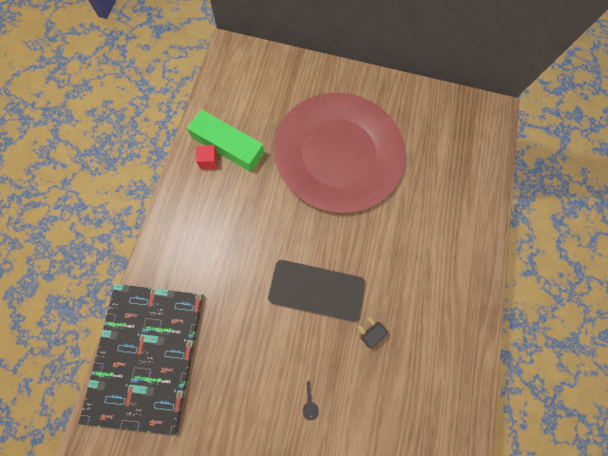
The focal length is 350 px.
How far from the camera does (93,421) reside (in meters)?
0.513

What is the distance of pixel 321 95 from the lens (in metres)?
0.682

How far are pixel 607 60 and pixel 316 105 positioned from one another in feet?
5.859

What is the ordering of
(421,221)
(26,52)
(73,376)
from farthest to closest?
(26,52), (73,376), (421,221)

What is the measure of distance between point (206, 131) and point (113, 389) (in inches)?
17.46

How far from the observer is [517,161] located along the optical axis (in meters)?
1.474

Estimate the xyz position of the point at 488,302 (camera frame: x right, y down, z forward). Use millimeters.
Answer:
(322, 130, 607)

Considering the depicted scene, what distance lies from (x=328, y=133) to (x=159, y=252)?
1.245ft

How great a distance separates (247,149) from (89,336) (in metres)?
1.018

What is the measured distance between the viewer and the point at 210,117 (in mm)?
634

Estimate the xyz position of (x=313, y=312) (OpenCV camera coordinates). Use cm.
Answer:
(1.7, 14.0, 58.0)

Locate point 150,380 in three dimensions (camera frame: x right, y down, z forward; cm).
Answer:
(-23.4, 23.3, 53.1)

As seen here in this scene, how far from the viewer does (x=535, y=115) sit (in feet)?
5.045

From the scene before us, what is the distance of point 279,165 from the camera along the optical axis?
639 millimetres

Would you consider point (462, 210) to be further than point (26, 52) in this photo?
No

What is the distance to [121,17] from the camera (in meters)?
1.565

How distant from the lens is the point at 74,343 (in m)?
1.204

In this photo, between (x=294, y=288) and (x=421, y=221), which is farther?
(x=421, y=221)

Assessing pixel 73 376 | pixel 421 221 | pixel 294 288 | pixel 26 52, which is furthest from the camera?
pixel 26 52

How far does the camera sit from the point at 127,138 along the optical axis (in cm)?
141.4

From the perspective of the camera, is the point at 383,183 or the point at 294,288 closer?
the point at 294,288

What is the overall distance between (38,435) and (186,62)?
1.493 meters

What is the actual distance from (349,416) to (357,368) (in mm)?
73
